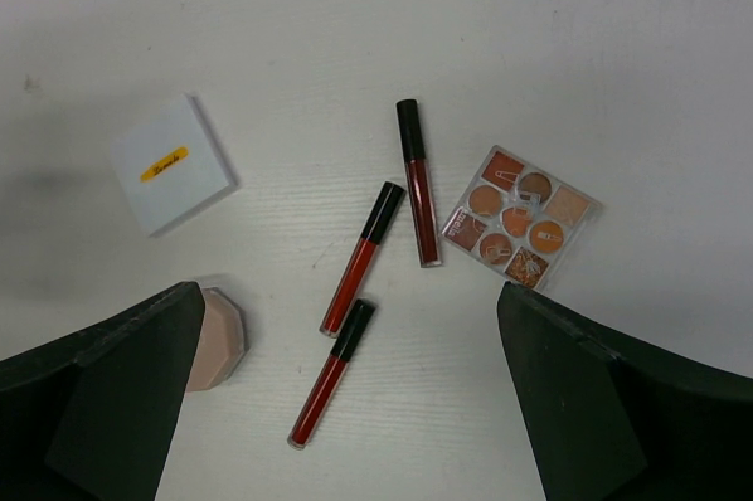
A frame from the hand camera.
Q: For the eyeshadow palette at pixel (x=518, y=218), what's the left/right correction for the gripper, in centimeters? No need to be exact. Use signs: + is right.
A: +10
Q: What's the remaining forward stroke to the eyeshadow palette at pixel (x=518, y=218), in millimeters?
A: 111
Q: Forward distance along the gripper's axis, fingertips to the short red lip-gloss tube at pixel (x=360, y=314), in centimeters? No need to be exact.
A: 8
